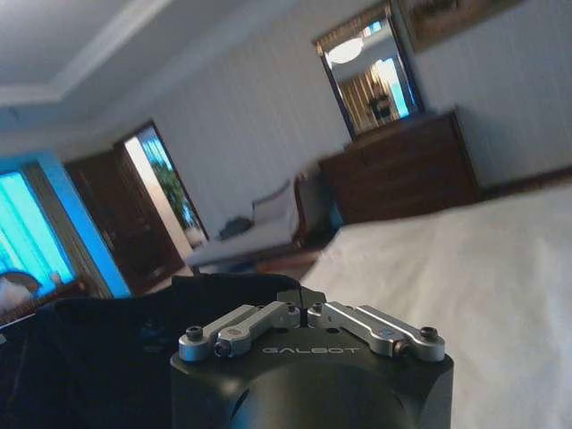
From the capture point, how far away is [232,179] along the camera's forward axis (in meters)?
4.17

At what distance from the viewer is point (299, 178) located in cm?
296.2

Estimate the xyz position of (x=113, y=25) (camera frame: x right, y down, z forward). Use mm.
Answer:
(-1386, -1590, 2858)

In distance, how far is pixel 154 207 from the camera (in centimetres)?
507.9

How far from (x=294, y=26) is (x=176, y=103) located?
1.69 metres

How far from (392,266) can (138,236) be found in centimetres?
440.1

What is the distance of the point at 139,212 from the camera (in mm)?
4909

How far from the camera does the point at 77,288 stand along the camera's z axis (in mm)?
2958

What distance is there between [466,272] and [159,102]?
13.594ft

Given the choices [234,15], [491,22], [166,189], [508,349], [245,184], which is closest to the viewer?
[508,349]

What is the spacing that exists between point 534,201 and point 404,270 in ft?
1.83

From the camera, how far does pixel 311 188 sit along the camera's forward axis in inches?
123.11

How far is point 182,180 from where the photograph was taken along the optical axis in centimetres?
453.6

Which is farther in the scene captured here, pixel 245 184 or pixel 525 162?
pixel 245 184

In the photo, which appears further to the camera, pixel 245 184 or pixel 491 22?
pixel 245 184

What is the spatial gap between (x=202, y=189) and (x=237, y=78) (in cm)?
146.3

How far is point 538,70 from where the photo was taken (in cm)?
256.0

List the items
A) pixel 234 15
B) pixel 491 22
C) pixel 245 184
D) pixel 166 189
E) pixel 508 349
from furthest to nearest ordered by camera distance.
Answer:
pixel 166 189
pixel 245 184
pixel 234 15
pixel 491 22
pixel 508 349

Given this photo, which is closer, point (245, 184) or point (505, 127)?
point (505, 127)

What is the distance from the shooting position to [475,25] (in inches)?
103.25

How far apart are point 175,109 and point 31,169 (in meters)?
1.92

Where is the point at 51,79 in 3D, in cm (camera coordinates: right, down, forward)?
(-218.5, -132.4, 329.8)

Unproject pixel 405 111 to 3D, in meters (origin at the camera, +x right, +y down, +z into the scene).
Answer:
(1.080, -0.933, 3.043)
